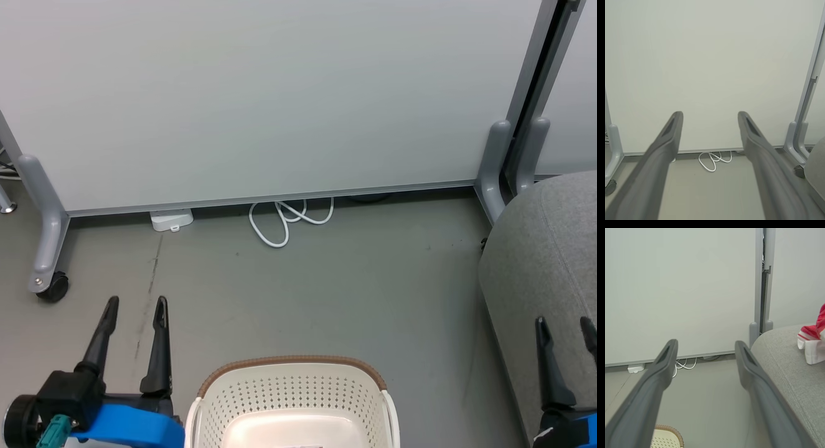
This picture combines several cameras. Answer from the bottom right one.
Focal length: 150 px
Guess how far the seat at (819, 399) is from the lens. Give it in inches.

approx. 9.4 in

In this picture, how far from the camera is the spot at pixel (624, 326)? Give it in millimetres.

approx. 746 mm

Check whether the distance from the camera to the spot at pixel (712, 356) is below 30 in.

no

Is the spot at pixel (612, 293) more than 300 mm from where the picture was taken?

yes

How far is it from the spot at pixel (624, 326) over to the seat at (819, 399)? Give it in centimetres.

approx. 82.7 cm

